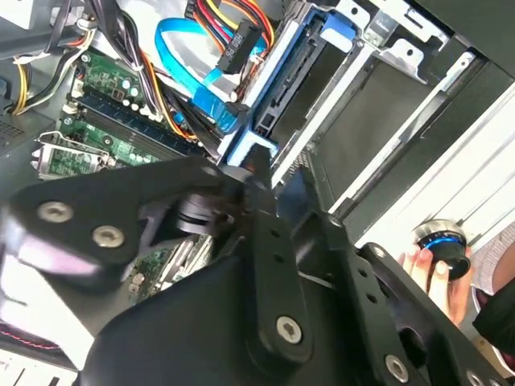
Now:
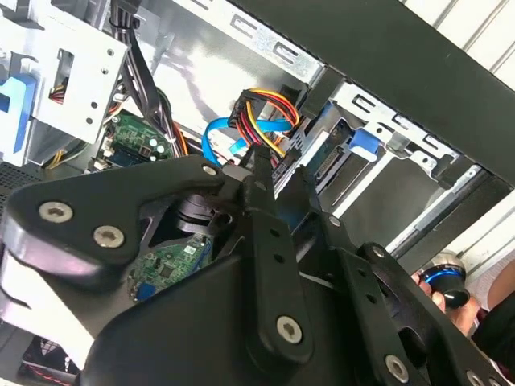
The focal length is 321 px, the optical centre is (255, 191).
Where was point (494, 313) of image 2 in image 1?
[497, 297]
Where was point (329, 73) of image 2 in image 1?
out of view
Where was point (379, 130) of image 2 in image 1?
[354, 11]
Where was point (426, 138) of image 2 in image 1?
[408, 13]
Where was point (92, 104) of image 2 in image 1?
out of view
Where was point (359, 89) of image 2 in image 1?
out of view
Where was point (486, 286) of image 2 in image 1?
[489, 267]
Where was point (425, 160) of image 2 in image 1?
[409, 52]
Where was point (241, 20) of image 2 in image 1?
out of view
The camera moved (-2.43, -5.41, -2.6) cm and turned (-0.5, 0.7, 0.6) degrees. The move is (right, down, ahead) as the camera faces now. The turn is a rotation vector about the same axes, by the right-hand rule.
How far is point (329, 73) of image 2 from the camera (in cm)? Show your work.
Match in image 1: out of view, so can't triangulate
Depth by eye ≈ 15.1 cm
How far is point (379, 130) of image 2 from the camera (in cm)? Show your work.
Match in image 1: (354, 11)
Lens distortion: small
Without the rotation = (354, 11) rotated by (0.5, -0.7, -0.6) degrees = (348, 7)
Disparity in y = 7 - 130 = -123 px
Pixels from centre = 7 - 191 = -184 px
Depth = (focal length * move down - pixels from centre * move ahead) / disparity = (321 * (-5.41) - (-184) * (-2.6)) / (-123) = (-1736.61 - 478.4) / (-123) = -2215.01 / (-123) = 18.0 cm
